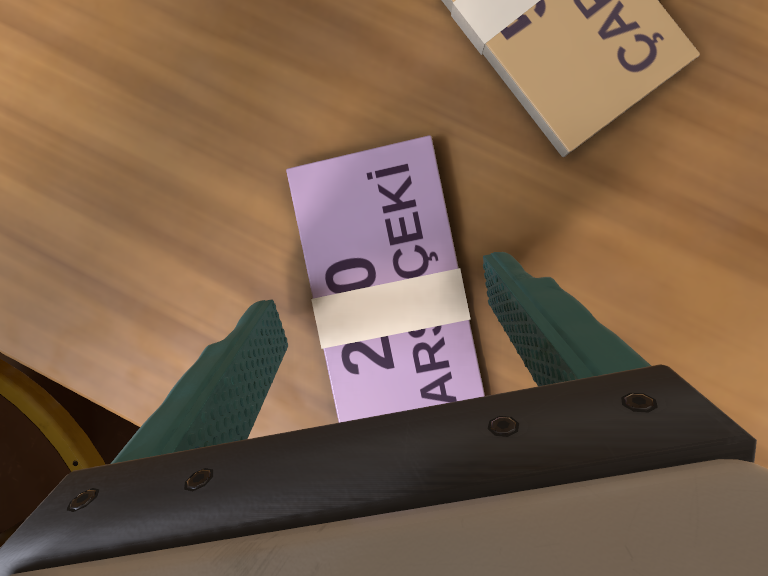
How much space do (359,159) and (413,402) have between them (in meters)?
0.116

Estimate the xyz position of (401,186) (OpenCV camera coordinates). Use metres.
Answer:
(0.008, -0.047, 0.195)

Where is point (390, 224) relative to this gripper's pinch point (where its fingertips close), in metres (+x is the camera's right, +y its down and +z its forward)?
(0.004, -0.036, 0.010)

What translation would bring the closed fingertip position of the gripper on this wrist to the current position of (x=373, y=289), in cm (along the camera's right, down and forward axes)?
(-0.4, -0.6, 1.1)

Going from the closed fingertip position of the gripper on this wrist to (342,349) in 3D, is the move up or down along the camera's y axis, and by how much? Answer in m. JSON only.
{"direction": "down", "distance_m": 0.023}

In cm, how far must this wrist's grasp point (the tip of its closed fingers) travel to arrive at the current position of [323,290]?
3.1

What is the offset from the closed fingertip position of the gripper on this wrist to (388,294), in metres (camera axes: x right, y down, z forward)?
(0.003, -0.003, 0.011)

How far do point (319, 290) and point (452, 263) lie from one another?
63 mm

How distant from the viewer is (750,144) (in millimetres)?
193

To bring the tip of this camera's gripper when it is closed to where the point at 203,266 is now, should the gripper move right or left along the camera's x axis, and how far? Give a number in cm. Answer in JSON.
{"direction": "left", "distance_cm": 9.1}

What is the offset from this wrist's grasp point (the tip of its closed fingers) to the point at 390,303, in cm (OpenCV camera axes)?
(0.4, 0.1, 1.1)

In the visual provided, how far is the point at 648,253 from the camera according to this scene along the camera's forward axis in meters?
0.198

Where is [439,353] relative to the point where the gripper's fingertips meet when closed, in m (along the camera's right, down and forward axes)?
(0.027, 0.024, 0.010)

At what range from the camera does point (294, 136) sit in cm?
20.9

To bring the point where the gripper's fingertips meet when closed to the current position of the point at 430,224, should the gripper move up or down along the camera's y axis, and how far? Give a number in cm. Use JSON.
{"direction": "up", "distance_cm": 3.6}

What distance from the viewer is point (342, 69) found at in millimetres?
207

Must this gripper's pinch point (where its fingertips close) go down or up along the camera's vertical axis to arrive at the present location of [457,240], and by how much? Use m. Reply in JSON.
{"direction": "up", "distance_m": 0.029}

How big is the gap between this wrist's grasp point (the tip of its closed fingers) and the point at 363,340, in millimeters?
24

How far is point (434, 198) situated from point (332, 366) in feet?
0.301

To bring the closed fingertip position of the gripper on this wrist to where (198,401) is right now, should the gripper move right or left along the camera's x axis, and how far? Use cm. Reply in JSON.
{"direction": "left", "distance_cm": 5.0}
